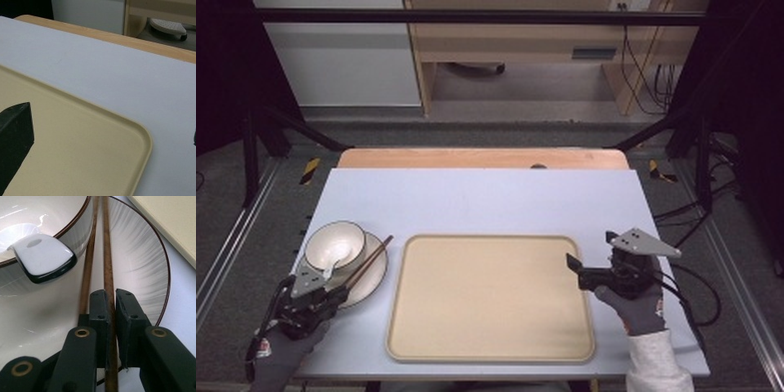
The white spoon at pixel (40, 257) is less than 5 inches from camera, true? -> Yes
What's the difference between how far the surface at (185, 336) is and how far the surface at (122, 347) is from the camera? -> The range offset of the surface at (185, 336) beyond the surface at (122, 347) is 2.1 inches.
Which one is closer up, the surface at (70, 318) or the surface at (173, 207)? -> Depth-wise, of the surface at (70, 318) and the surface at (173, 207), the nearer is the surface at (70, 318).
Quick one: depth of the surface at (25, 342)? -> The image puts the surface at (25, 342) at a depth of 5.1 inches.
